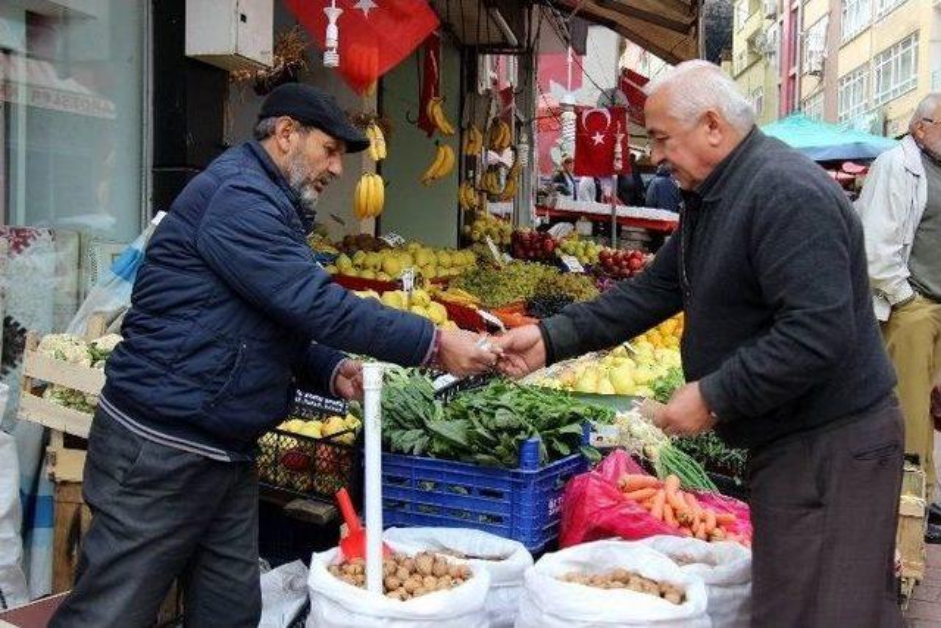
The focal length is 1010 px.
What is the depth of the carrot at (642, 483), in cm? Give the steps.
Endpoints: (618, 485), (661, 482)
True size ≈ 18.3 cm
Apparent size = √((661 - 618)² + (485 - 482)²) = 43 px
Depth = focal length · true size / apparent size = 1010 · 18.3 / 43 = 429.8 cm
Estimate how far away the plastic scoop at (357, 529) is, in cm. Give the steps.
Endpoints: (339, 488), (388, 555)
True size ≈ 25.5 cm
Apparent size = √((388 - 339)² + (555 - 488)²) = 83 px
Depth = focal length · true size / apparent size = 1010 · 25.5 / 83 = 310.3 cm
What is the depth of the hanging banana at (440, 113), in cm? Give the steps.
Endpoints: (431, 98), (447, 136)
True size ≈ 38.1 cm
Apparent size = √((447 - 431)² + (136 - 98)²) = 41 px
Depth = focal length · true size / apparent size = 1010 · 38.1 / 41 = 938.6 cm
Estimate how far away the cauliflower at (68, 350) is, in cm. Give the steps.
Endpoints: (39, 344), (92, 356)
True size ≈ 23.1 cm
Apparent size = √((92 - 39)² + (356 - 344)²) = 54 px
Depth = focal length · true size / apparent size = 1010 · 23.1 / 54 = 432.1 cm
